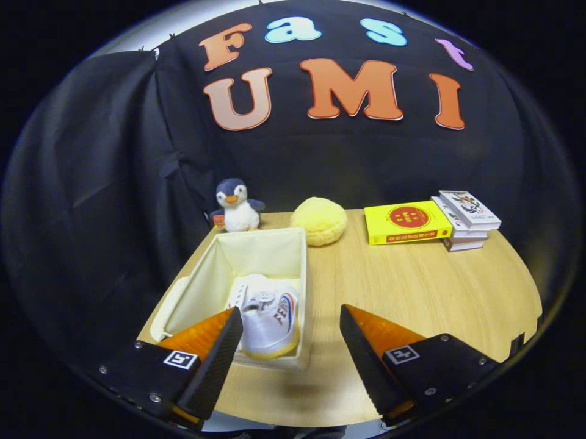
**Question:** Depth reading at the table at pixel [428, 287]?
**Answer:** 379 millimeters

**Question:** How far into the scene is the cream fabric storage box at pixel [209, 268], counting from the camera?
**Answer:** 352 millimeters

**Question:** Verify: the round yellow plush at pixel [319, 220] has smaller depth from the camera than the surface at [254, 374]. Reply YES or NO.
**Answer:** NO

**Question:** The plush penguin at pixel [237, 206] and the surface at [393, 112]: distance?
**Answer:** 696 millimeters

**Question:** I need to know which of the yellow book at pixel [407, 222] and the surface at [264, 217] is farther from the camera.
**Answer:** the surface at [264, 217]

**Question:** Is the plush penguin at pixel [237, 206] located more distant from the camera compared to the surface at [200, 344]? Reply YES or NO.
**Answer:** YES

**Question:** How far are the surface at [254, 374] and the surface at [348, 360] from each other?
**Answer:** 173 millimeters

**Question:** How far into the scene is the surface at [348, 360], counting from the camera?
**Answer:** 264 millimeters

